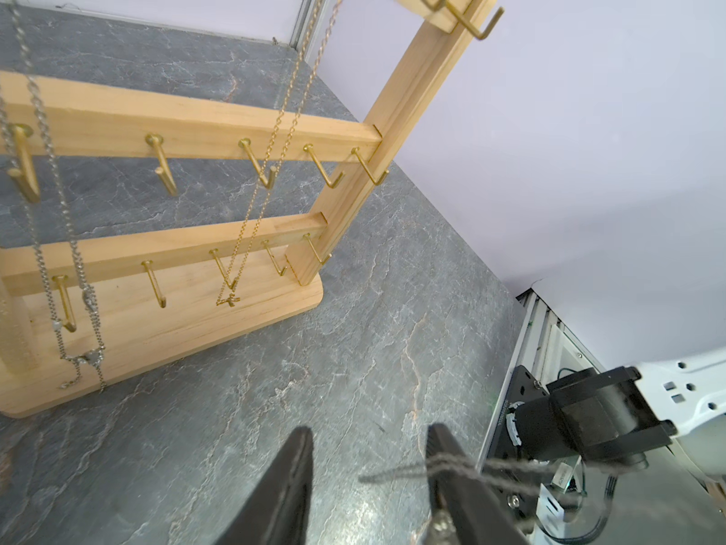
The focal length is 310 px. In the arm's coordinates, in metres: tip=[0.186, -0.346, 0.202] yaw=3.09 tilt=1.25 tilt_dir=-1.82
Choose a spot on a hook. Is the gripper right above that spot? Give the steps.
Hook: at (244, 142)
Spot straight below the gripper: (233, 510)
Gap right in the picture ≈ -0.068 m (measured in the arm's xy plane; from this camera angle, the point appears right of the landing spot)
Gap up in the picture ≈ 0.127 m
Picture right, in the arm's axes = (cos(yaw), sin(yaw)) = (cos(3.09), sin(3.09)) = (-0.999, 0.052)
Picture up, in the arm's axes = (-sin(yaw), cos(yaw)) = (-0.052, -0.999)
Move = gap right * picture right + gap up * picture up = -0.068 * (-0.999, 0.052) + 0.127 * (-0.052, -0.999) = (0.061, -0.130) m
Target = tip + move = (0.186, -0.346) + (0.061, -0.130) = (0.247, -0.476) m
Length of the move = sqrt(0.061^2 + (-0.130)^2) = 0.144 m
Lined up (within 0.02 m)? 0.144 >= 0.02, so no
